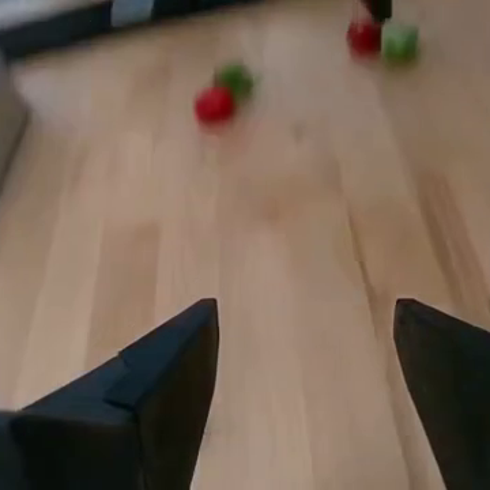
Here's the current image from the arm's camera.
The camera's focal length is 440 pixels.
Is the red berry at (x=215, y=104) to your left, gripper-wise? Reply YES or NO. YES.
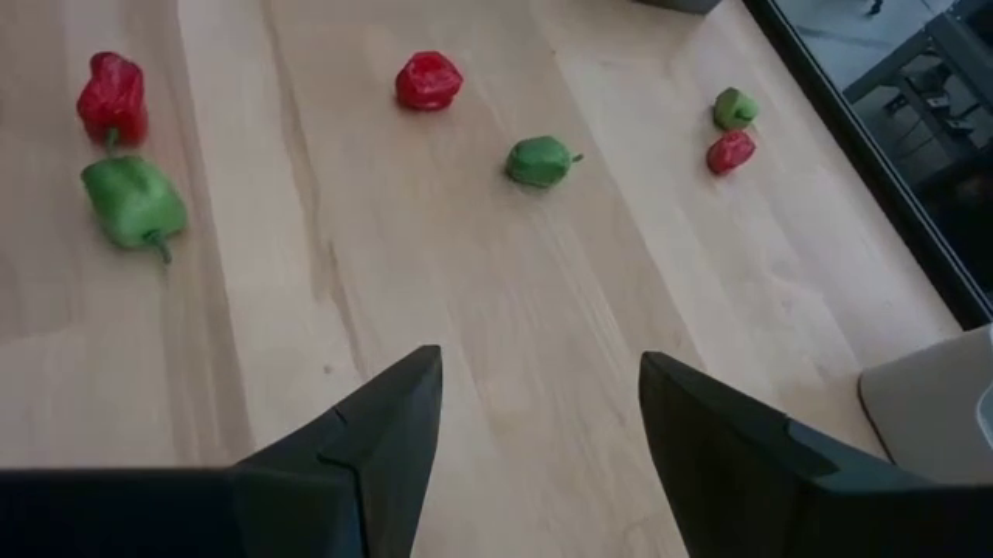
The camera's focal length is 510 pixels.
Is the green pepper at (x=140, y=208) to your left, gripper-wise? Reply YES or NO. YES.
